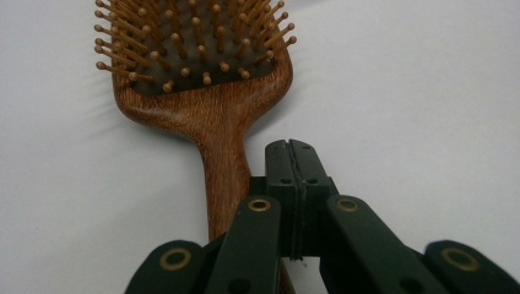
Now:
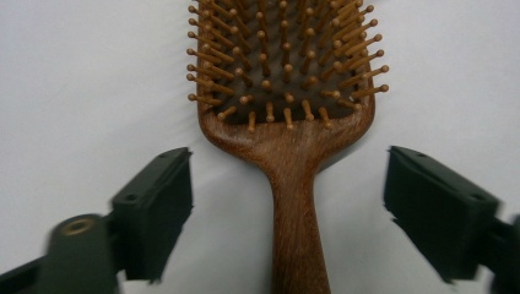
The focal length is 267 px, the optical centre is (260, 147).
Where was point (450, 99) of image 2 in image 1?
[367, 84]
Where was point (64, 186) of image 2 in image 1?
out of view
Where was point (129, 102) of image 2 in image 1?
[45, 88]
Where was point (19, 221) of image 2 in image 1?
out of view
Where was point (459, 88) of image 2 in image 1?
[374, 75]
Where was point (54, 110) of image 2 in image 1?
out of view
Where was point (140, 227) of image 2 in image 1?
on the gripper
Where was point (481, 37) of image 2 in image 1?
[390, 35]
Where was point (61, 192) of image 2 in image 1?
out of view
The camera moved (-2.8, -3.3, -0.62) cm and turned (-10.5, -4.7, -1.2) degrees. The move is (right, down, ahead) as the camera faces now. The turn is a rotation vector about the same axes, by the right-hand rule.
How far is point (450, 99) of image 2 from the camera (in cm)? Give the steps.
Same point in image 1: (367, 84)
Lens distortion: small
With the camera's turn undone = (367, 84) rotated by (10.5, 4.7, 1.2) degrees = (403, 28)
Parallax in y = 28 − 99 = -71 px
Pixels from centre = 28 − 147 = -119 px
Depth = (focal length × move down − pixels from centre × move ahead) ÷ parallax = (267 × (-3.3) − (-119) × (-0.62)) ÷ (-71) = (-881.1 − 73.78) ÷ (-71) = -954.88 ÷ (-71) = 13.4 cm
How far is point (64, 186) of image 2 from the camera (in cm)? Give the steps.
Same point in image 1: out of view, so can't triangulate
Depth by eye ≈ 13.2 cm
